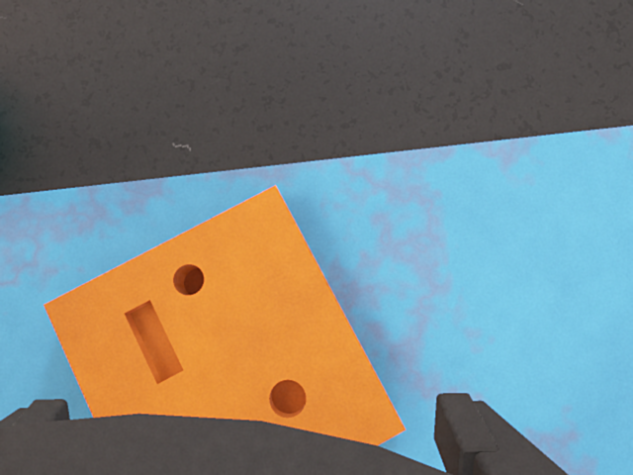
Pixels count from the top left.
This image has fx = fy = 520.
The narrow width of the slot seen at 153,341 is 0.9 cm.
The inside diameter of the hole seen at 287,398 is 1.1 cm.
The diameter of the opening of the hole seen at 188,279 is 1.0 cm.
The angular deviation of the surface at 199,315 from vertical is 90°.
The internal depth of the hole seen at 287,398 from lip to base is 0.7 cm.
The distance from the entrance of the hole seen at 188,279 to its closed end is 1.4 cm.
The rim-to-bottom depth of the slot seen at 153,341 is 0.5 cm.
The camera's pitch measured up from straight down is 9°.
